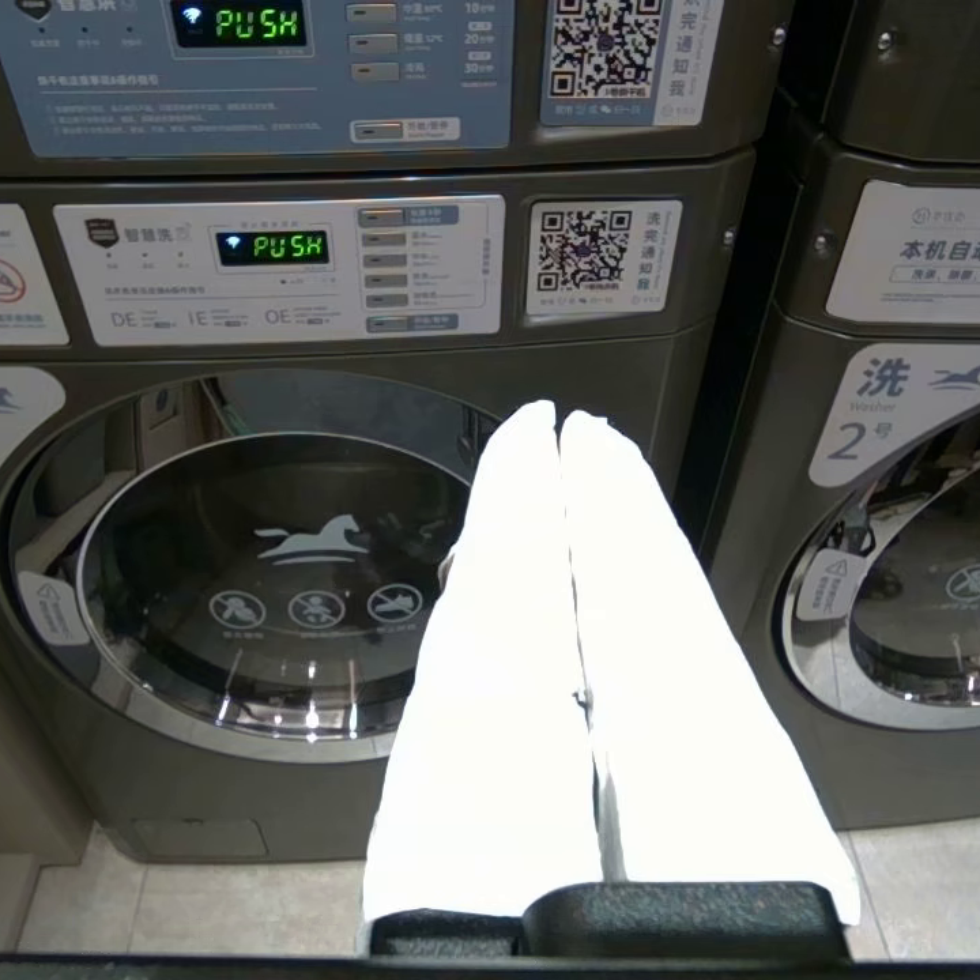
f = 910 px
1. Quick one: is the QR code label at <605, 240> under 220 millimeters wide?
yes
